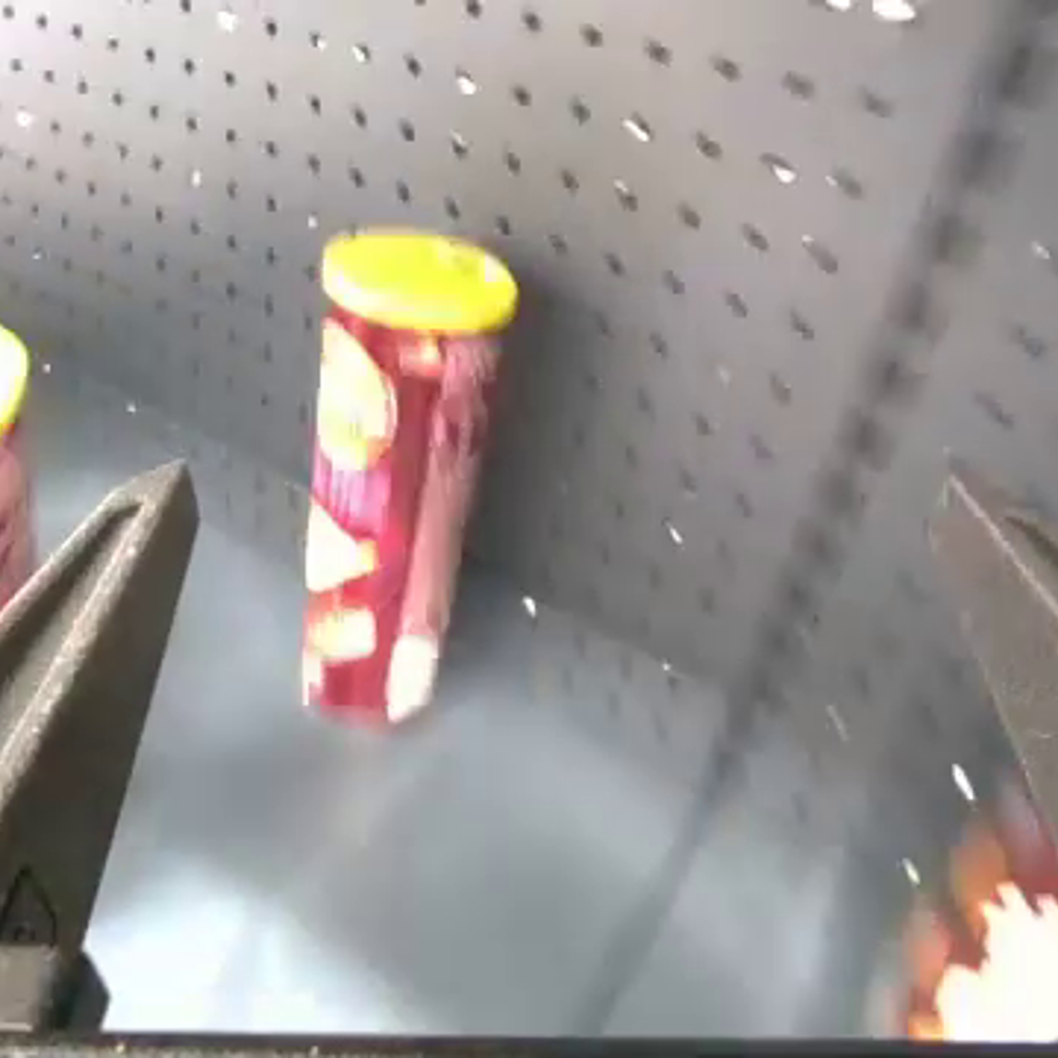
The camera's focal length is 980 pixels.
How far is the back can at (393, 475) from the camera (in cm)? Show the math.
Actual size ≈ 6.1 cm
Endpoints: (312, 470), (473, 480)
Size in the image = √((473 - 312)² + (480 - 470)²) = 161 px
Distance from the camera = focal length · actual size / size in the image = 980 · 6.1 / 161 = 37.1 cm
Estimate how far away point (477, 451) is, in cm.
37.0
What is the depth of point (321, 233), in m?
0.421
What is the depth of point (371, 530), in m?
0.370
